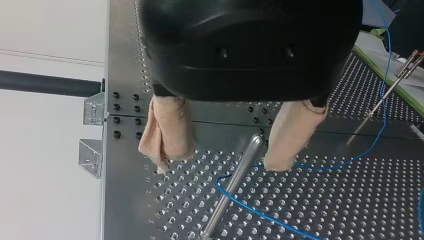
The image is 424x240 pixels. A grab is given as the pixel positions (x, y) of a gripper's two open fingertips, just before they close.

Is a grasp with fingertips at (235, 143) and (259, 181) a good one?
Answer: Yes

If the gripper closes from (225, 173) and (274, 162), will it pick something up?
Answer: Yes

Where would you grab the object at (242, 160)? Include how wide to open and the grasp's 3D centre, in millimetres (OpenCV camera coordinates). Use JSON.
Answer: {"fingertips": [[228, 170], [269, 160]], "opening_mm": 48, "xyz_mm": [31, 32, 271]}

